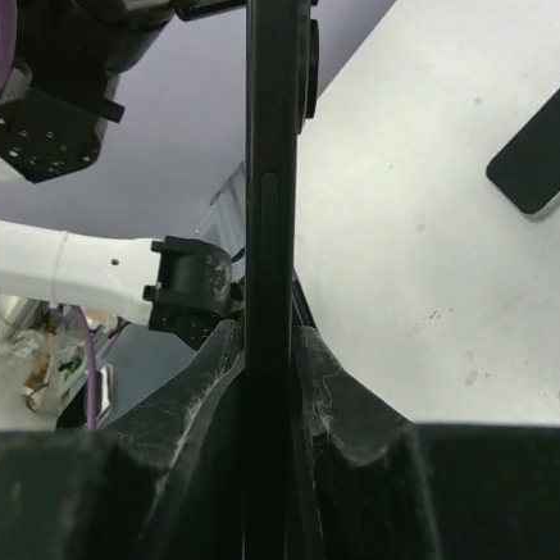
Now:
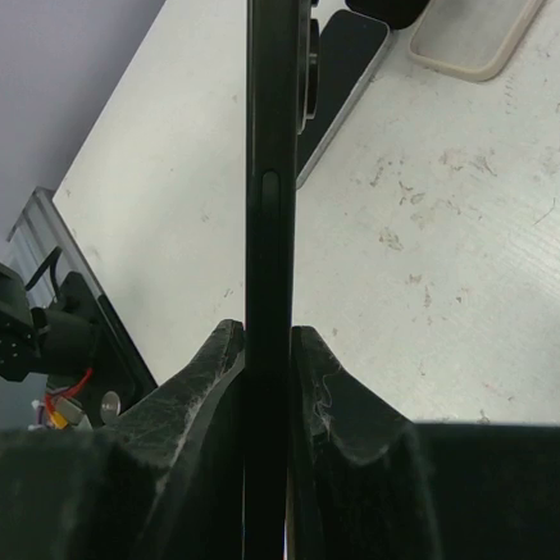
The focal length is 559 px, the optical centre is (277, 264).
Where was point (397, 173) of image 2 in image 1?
out of view
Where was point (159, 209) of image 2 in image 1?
[370, 206]
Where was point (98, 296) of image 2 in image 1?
[291, 282]
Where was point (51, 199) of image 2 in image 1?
hidden
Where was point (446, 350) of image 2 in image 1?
out of view
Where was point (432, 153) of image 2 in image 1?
out of view
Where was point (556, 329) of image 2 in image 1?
out of view
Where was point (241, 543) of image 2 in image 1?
on the gripper
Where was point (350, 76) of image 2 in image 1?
out of view
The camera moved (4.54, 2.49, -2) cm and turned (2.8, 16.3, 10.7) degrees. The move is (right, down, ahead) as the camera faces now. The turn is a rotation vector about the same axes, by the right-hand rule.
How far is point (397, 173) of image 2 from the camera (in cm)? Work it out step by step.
In image 1: out of view, so can't triangulate
Depth ≈ 38.8 cm
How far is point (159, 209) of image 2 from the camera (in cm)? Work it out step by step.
In image 1: (370, 206)
Lens distortion: small
Corrected for the turn = (370, 206) rotated by (-2.8, -16.3, -10.7) degrees = (201, 232)
Disparity in x = 201 − 159 = 42 px
Pixels from centre = 201 − 277 = -76 px
Depth = (focal length × move right − pixels from centre × move ahead) / disparity = (559 × 4.54 − (-76) × (-2)) / 42 = (2537.86 − 152) / 42 = 2385.86 / 42 = 56.8 cm
